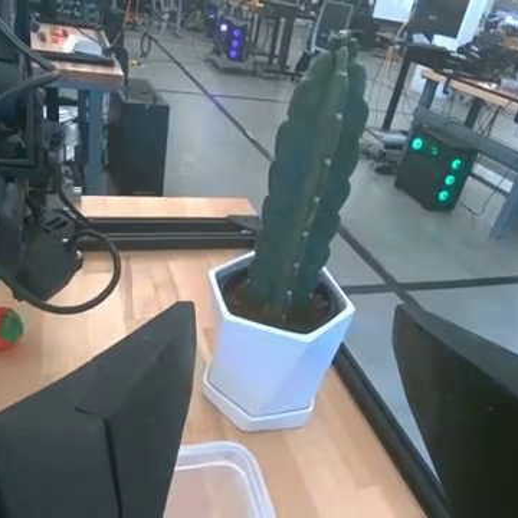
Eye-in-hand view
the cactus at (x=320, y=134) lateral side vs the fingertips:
right
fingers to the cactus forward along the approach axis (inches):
10
